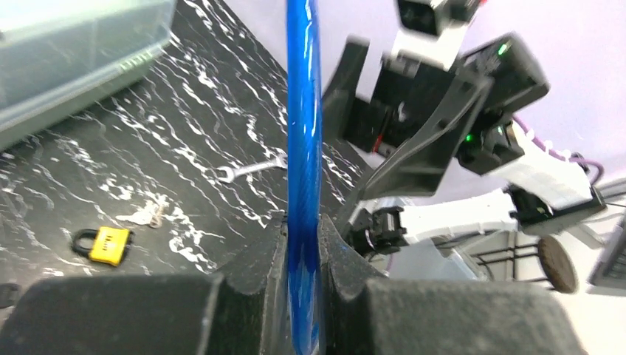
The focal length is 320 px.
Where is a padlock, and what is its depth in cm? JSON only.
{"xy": [103, 245], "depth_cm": 42.2}
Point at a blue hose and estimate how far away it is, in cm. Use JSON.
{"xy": [303, 111], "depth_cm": 11.3}
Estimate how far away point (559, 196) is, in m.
0.445
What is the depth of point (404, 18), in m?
0.276
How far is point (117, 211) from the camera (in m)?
0.473
